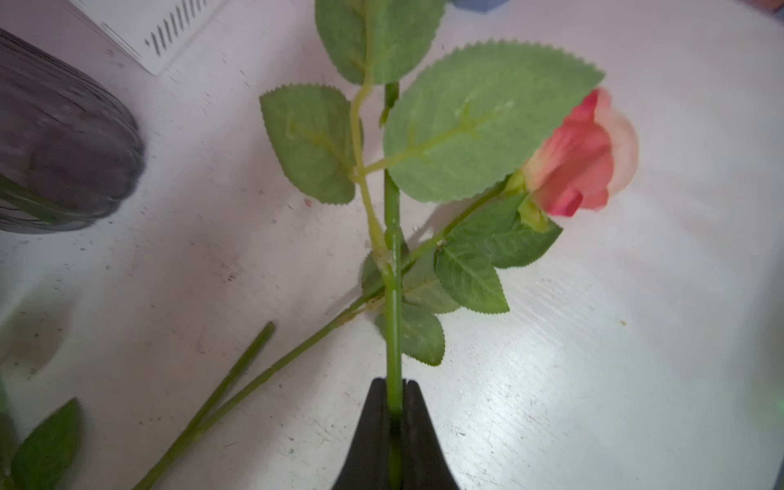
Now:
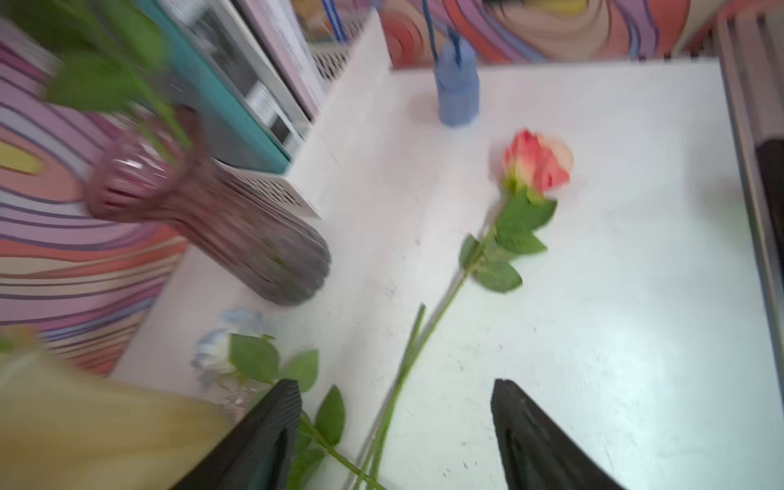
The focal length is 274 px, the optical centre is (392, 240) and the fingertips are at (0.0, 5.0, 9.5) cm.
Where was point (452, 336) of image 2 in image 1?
[300, 395]
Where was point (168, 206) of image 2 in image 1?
out of view
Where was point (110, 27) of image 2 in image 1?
out of view
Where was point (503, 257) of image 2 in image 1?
[432, 299]
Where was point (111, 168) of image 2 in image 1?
out of view
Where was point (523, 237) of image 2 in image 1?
[480, 273]
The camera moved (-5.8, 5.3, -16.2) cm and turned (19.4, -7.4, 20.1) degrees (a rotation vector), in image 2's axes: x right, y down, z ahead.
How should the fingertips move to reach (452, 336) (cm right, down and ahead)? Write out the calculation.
Match in image 1: (300, 395)
Lens distortion: small
Without the rotation = (300, 395) rotated by (-19.4, 7.4, -20.1) degrees = (409, 572)
Parallax in y = 572 - 336 = 236 px
Pixels from centre = 572 - 240 = 332 px
Depth = (focal length × move down - pixels from centre × move ahead) / parallax = (274 × 5.3 - 332 × (-16.2)) / 236 = (1452.2 - (-5378.4)) / 236 = 6830.6 / 236 = 28.9 cm
Right of the camera ≈ 6.3 cm
Down from the camera ≈ 9.4 cm
From the fingertips = (right, down, depth) - fingertips = (6.3, 9.4, 28.9) - (0.0, 5.0, 9.5) = (6.3, 4.4, 19.4) cm
Between the fingers? no
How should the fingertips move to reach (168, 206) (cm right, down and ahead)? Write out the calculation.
Match in image 1: out of view, so can't triangulate
Depth ≈ 19.9 cm
Right of the camera = (x - centre x) × depth / focal length = (168 - 392) × 19.9 / 274 = -16.3 cm
Down from the camera = (y - centre y) × depth / focal length = (206 - 240) × 19.9 / 274 = -2.5 cm
From the fingertips = (right, down, depth) - fingertips = (-16.3, -2.5, 19.9) - (0.0, 5.0, 9.5) = (-16.3, -7.5, 10.4) cm
Between the fingers? no
